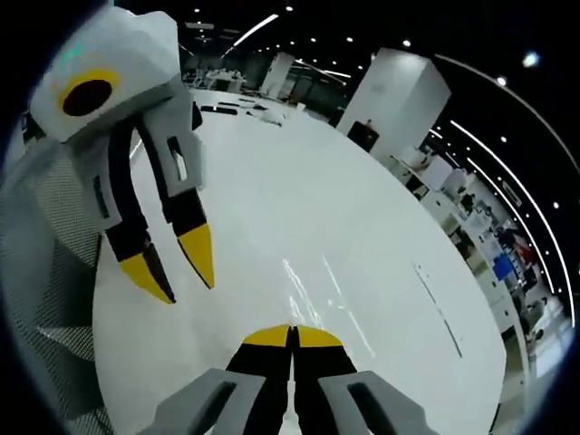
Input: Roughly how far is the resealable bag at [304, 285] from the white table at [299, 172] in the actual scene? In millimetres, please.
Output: ~322 millimetres
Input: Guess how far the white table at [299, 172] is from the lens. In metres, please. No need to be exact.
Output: ~0.48 metres
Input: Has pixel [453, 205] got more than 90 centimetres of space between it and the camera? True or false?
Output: true
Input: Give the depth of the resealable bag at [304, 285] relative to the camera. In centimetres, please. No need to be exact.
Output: ~24 centimetres
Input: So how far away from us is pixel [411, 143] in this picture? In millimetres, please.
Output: ~2059 millimetres
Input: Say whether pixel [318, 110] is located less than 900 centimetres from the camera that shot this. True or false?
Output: true
